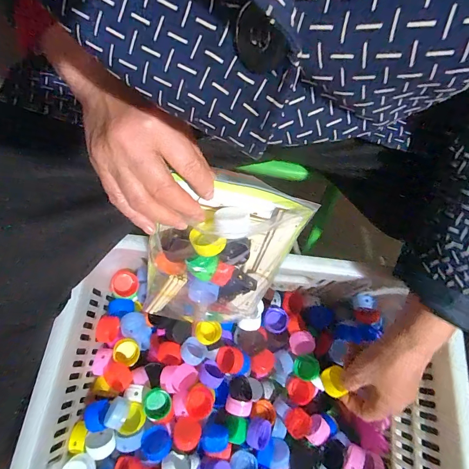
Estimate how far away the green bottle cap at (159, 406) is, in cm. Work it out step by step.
Opposite edges: (156, 387), (156, 421)
Physical span ≈ 4.0 cm
Apparent span = 421 − 387 = 34 px
Focal length ≈ 330 px
Depth = focal length × physical span / apparent span = 330 × 4.0 / 34 = 38.8 cm
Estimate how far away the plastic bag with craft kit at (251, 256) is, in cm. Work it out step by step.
Opposite edges: (257, 178), (173, 318)
Physical span ≈ 17.2 cm
Apparent span = √((257 − 173)² + (318 − 178)²) = 163 px
Depth = focal length × physical span / apparent span = 330 × 17.2 / 163 = 34.8 cm
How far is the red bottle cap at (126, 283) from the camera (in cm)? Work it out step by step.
Opposite edges: (110, 283), (139, 283)
Physical span ≈ 3.8 cm
Apparent span = 139 − 110 = 29 px
Depth = focal length × physical span / apparent span = 330 × 3.8 / 29 = 43.2 cm
